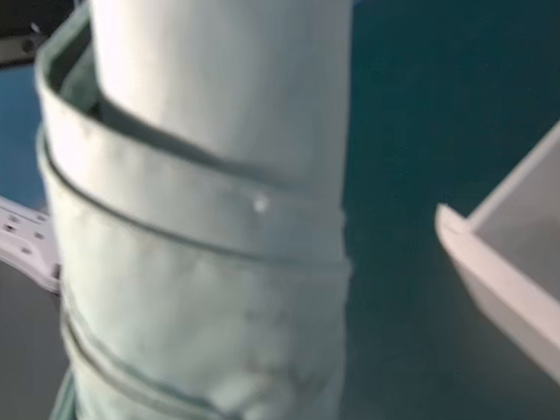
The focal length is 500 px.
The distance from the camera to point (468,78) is 618 mm.
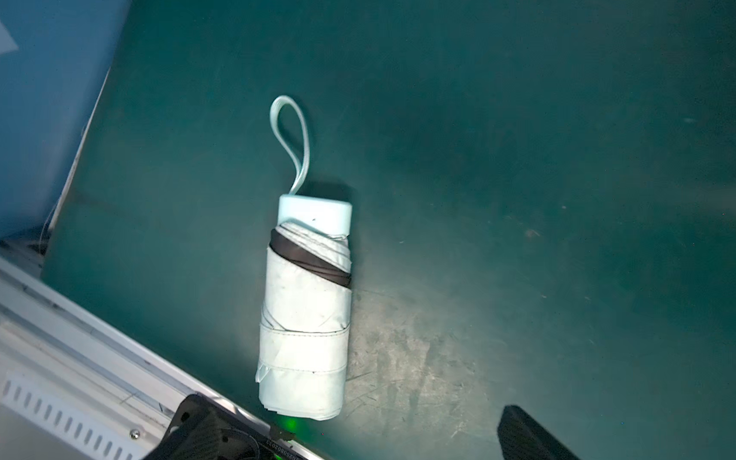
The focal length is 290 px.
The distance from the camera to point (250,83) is 227 mm.
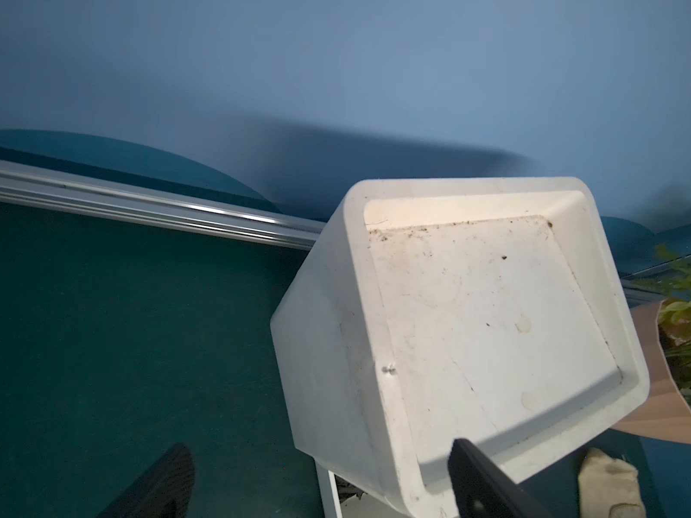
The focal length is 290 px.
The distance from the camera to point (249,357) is 378 mm.
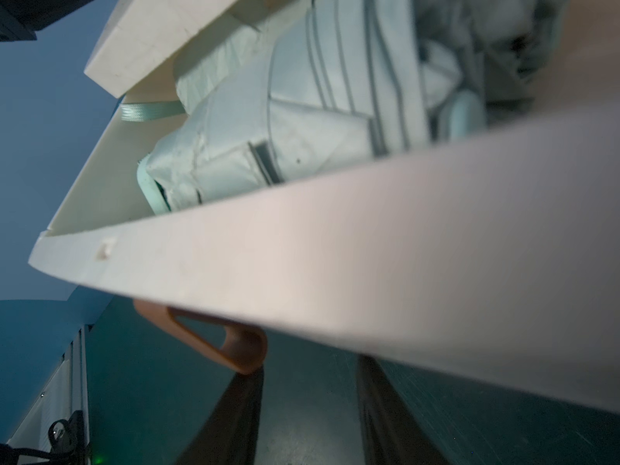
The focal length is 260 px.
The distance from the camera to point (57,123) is 484 mm.
